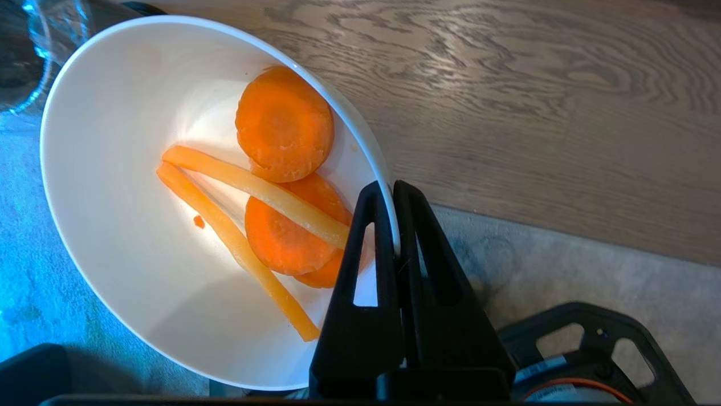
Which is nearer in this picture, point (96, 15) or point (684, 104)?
point (96, 15)

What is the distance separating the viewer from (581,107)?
0.671 m

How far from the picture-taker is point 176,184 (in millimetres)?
148

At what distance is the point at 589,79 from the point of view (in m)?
0.657

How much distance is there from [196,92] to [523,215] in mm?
715

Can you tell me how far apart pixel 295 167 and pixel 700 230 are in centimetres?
89.2

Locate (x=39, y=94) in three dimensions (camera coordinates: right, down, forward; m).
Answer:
(-0.413, -0.140, 0.469)

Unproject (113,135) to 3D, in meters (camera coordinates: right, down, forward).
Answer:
(-0.088, -0.024, 0.131)

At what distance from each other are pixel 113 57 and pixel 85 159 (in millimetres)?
39

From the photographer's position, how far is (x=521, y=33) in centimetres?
65.1

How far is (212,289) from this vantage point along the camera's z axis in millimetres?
158

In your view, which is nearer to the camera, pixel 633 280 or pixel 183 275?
pixel 183 275

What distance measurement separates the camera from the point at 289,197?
0.441 ft

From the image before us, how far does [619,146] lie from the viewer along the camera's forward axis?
0.680 m

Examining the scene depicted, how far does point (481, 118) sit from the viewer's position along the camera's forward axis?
69.7 cm

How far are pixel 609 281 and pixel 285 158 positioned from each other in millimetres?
840

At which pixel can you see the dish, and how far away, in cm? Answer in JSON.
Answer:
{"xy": [138, 226], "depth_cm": 14.7}

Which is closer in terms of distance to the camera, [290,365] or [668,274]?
[290,365]
